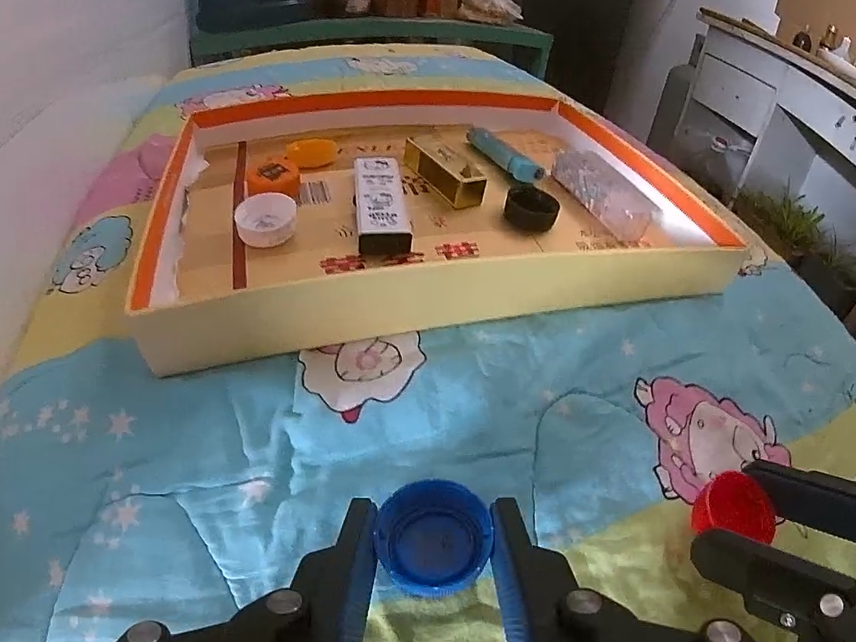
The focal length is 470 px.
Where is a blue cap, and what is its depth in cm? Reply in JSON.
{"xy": [434, 531], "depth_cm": 11.8}
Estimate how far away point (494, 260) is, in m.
0.165
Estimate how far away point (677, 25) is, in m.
1.436
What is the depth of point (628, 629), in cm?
6.9
